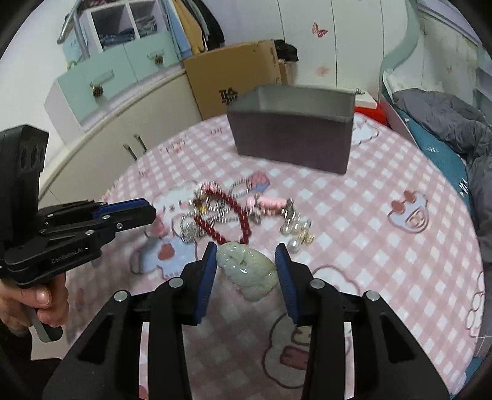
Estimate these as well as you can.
In the real world, how wide is the pale green jade pendant at (x=249, y=273)? Round it.
3 cm.
depth of the pale green jade pendant at (x=249, y=273)
(1) 56 cm (2) 12 cm (3) 25 cm (4) 5 cm
2
Given the pink checked cloth at (x=353, y=215) and the open grey fabric box at (x=292, y=135), return the one closer to the camera.
(1) the pink checked cloth (2) the open grey fabric box
1
